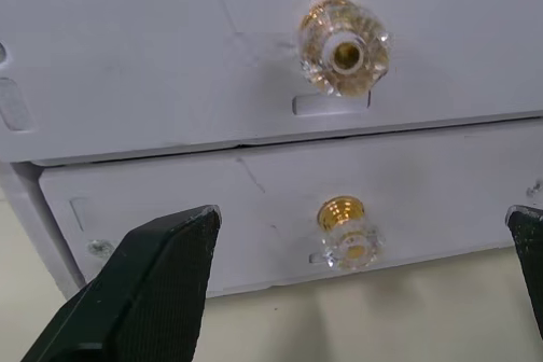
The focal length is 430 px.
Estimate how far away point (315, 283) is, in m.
0.16
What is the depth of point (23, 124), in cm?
9.4
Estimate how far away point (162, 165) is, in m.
0.11
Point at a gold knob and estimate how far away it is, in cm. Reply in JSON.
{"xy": [344, 41], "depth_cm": 9.3}
